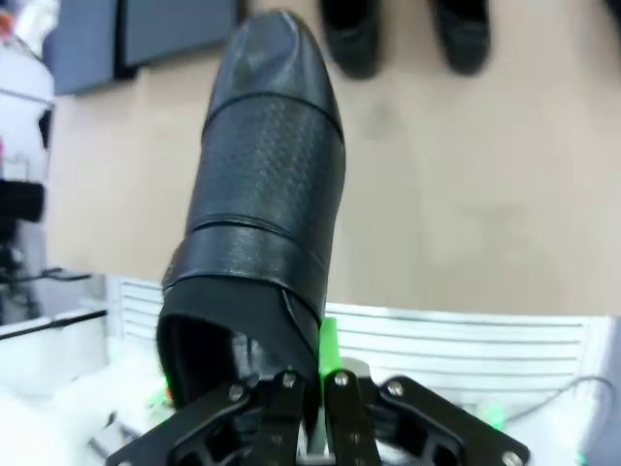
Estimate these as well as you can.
Operator: What's the camera's distance to the stand at <145, 28>? A rough figure will do. Say it as you would aloud.
Robot: forty-four centimetres
Operator: Checking: how far is point <201, 183> from my camera right now? A rough figure will do. Say it as you would aloud.
Robot: fourteen centimetres
Operator: I need to know which of point <589, 157> and point <145, 191> is farther from the camera.
Robot: point <145, 191>
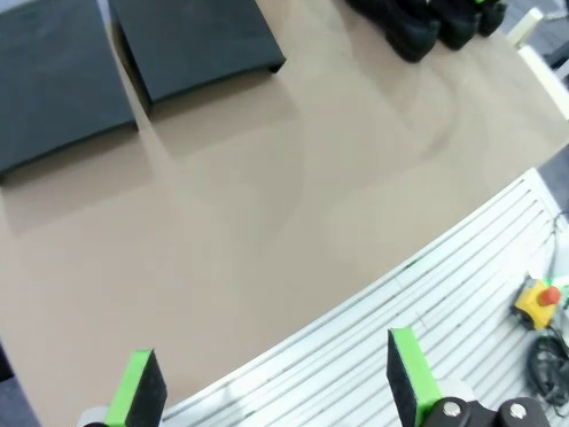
Operator: What's the camera's distance to the stand at <192, 23>? A rough figure will do. Say it as you would aloud.
Robot: fifty-seven centimetres
Operator: Checking: how far is point <349, 313> from my camera right now? A rough figure will do. Say it as you would aloud.
Robot: seventy centimetres
Operator: I need to know which of point <377, 90> and point <15, 181> is farther from the camera.
Robot: point <377, 90>
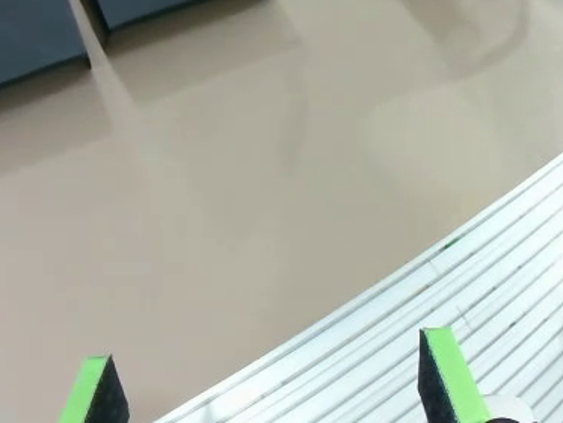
Operator: What's the camera's distance to the slatted white panel at <501, 327>? A rough figure will do. Say it as you would aloud.
Robot: seventy-four centimetres
Operator: Checking: how far is point <507, 117> from my camera right now? A rough figure will do. Say it as you would aloud.
Robot: sixty-eight centimetres
Operator: I need to know which of point <147, 402> and point <527, 257> is farther from the camera.
Robot: point <527, 257>
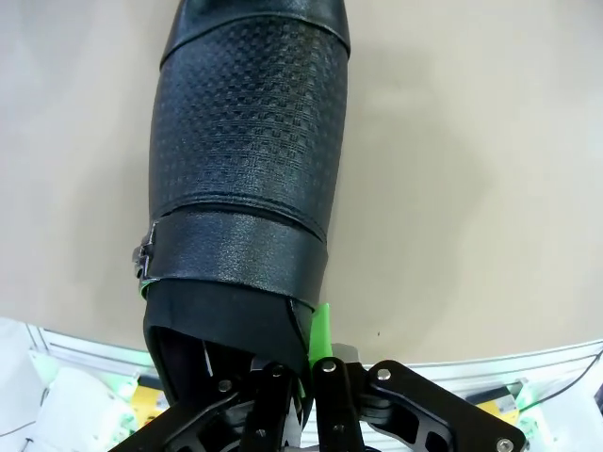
Operator: What's the camera's distance to the small metal buckle at <144, 255>? A rough figure will do. Say it as you would aloud.
Robot: eleven centimetres
Operator: Checking: how far is the black leather slip-on shoe at <250, 141> from my camera right now? A rough figure will do. Say it as you would aloud.
Robot: eleven centimetres
Operator: I need to know which of point <193, 421> and point <320, 210> is farther from the camera.
Robot: point <320, 210>
